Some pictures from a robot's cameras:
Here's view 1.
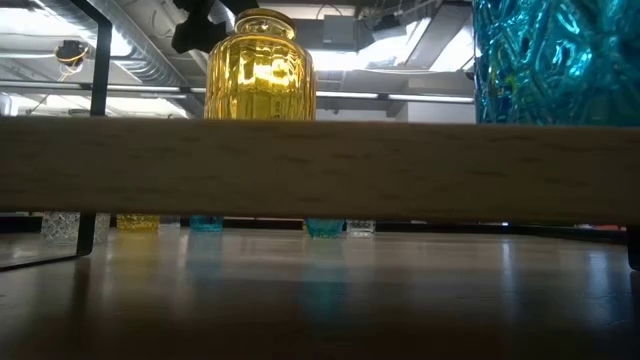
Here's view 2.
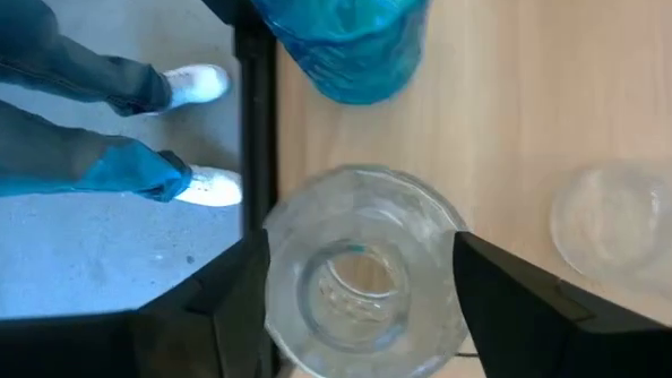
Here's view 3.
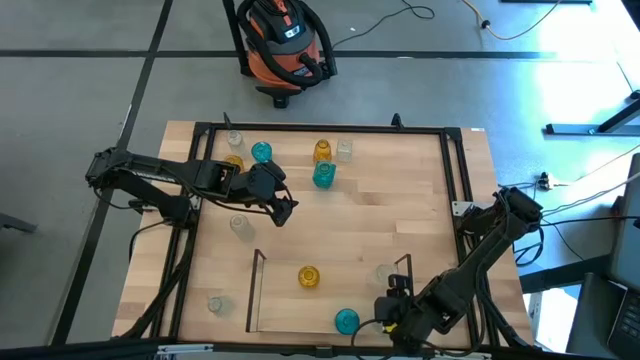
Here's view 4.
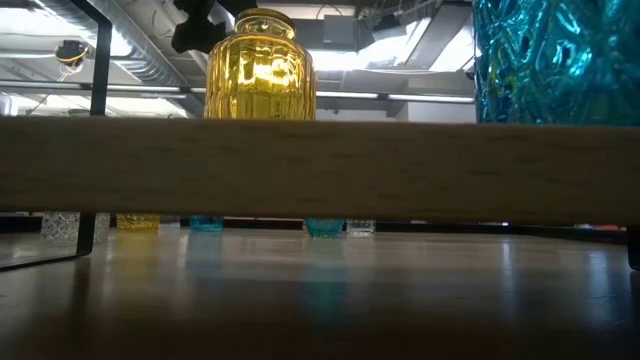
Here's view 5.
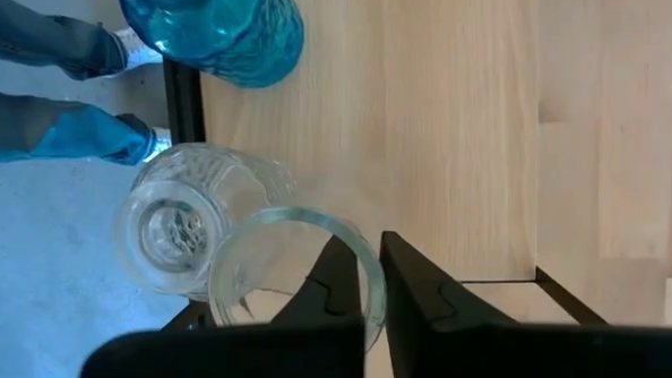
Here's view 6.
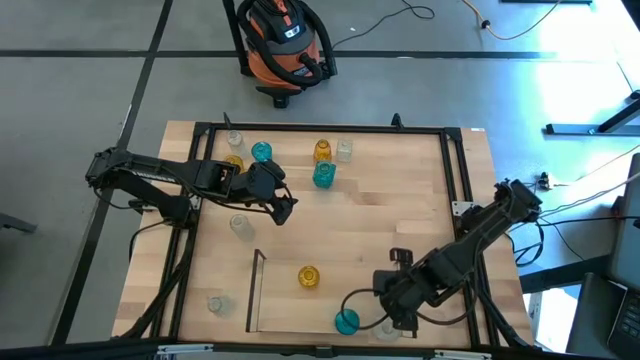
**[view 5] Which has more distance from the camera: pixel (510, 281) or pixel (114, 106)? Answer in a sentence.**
It would be pixel (114, 106).

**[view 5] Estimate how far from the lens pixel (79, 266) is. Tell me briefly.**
Estimated at 48.4 inches.

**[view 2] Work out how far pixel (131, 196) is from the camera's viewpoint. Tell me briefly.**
Roughly 46.2 inches.

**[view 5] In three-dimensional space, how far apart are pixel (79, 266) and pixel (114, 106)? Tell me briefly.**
roughly 21.9 inches

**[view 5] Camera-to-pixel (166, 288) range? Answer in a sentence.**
Its depth is about 5.8 inches.

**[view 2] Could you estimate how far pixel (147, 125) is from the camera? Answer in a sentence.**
I'd estimate 46.6 inches.

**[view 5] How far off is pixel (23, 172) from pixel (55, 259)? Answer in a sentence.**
It comes to 12.2 inches.

